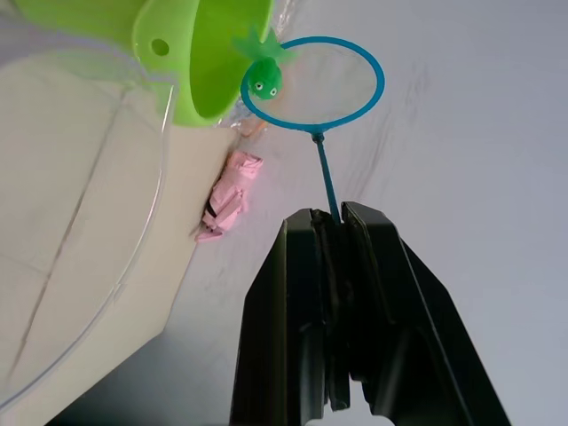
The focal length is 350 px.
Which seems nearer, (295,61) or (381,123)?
(295,61)

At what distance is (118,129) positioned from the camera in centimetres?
28.3

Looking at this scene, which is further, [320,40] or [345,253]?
[320,40]

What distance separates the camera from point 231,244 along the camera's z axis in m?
0.690

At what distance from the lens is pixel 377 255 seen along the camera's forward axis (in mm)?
65

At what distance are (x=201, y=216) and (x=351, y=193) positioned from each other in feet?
0.950

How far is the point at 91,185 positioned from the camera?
281mm

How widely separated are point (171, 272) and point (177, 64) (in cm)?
51.6

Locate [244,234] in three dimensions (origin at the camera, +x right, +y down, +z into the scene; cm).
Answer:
(-7.9, 4.8, 68.8)

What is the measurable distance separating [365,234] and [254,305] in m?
0.026

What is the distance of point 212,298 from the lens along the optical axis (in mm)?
698

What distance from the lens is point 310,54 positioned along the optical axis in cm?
20.2

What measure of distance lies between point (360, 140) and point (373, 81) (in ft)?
1.649

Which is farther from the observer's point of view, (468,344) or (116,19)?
(116,19)

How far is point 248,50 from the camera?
0.673 ft

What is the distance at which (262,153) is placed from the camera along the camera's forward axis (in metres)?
0.679

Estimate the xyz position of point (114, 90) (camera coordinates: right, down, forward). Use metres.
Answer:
(-0.126, -0.089, 0.255)

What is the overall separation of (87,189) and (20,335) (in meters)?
0.126

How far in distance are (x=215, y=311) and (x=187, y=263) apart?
0.113 metres

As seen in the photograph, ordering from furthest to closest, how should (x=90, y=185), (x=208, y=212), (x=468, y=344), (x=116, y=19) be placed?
(x=208, y=212), (x=90, y=185), (x=116, y=19), (x=468, y=344)

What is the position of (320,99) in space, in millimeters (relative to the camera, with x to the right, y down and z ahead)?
(19, -59, 185)

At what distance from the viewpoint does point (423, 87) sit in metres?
0.663

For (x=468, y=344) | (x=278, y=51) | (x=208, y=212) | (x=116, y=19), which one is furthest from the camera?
(x=208, y=212)
